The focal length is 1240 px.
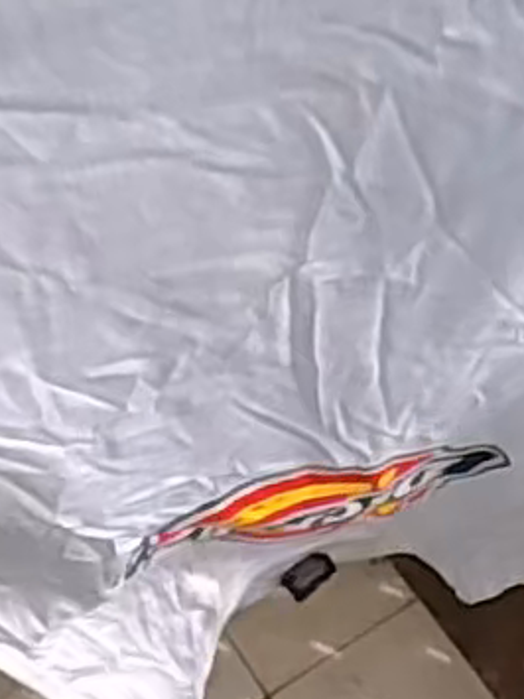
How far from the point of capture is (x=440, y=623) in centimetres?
134.3

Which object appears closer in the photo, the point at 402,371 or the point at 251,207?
the point at 251,207

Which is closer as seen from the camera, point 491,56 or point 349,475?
point 491,56

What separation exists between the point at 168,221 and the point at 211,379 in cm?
10.3

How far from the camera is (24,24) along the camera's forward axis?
0.380 m

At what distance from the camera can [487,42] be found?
402 millimetres

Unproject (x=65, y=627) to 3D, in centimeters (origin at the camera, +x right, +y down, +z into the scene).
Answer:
(-12.0, 16.9, 75.3)

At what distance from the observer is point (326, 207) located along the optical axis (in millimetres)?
460

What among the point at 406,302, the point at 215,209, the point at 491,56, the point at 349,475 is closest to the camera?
the point at 491,56

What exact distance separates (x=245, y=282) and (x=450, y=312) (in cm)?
8.8

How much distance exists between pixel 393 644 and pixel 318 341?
2.827ft

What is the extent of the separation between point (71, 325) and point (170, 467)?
0.131 meters

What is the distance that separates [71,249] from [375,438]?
0.672 feet

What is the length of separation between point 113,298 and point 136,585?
1.141 feet

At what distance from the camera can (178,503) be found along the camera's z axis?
62.5cm

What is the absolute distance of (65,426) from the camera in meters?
0.534

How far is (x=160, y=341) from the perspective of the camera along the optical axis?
506mm

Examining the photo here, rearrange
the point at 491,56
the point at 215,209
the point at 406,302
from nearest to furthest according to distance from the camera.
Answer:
the point at 491,56 → the point at 215,209 → the point at 406,302

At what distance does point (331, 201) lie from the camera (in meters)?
0.458

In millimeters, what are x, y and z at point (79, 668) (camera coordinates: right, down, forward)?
(-115, 200, 773)

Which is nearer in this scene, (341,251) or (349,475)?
(341,251)

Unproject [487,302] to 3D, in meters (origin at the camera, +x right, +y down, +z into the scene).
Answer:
(0.091, -0.019, 0.505)

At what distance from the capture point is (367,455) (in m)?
0.613
